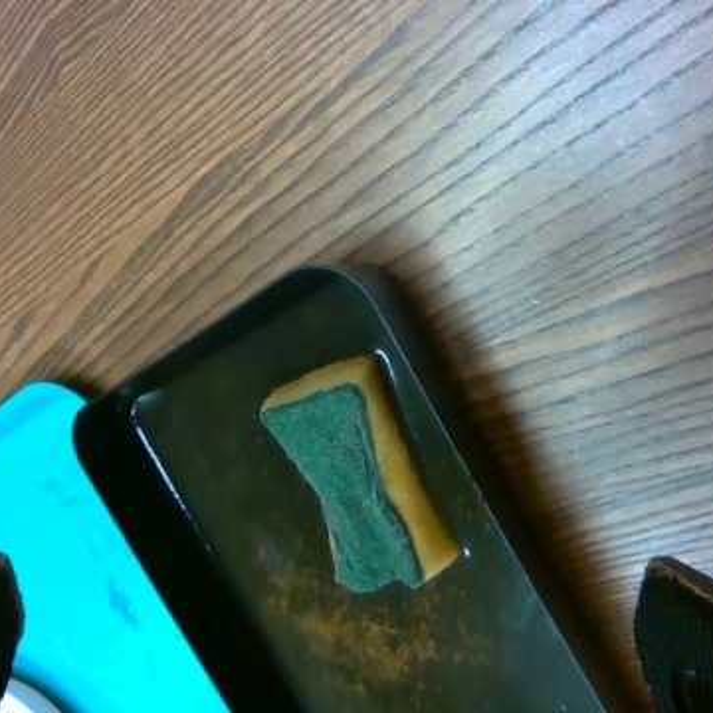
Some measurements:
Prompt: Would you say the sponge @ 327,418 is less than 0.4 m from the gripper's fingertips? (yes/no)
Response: Yes

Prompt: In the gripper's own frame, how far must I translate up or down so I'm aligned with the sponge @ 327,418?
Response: 0.058 m down

